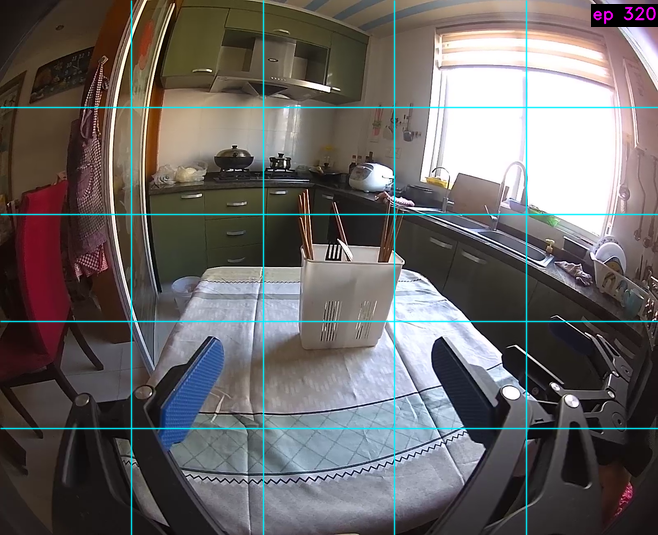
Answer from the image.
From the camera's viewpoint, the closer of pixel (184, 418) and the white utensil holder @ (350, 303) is pixel (184, 418).
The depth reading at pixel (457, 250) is one hundred centimetres.
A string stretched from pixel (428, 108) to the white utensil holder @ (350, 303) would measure one hundred eighty-seven centimetres.
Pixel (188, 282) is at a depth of one hundred fifty-three centimetres.
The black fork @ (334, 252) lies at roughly thirty-eight centimetres from the camera.
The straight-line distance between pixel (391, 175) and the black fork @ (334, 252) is one hundred sixty-one centimetres.
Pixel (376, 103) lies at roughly one hundred ninety-one centimetres from the camera.
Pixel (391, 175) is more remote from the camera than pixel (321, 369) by one hundred forty centimetres.
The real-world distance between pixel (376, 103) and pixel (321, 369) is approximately two hundred thirty-two centimetres.
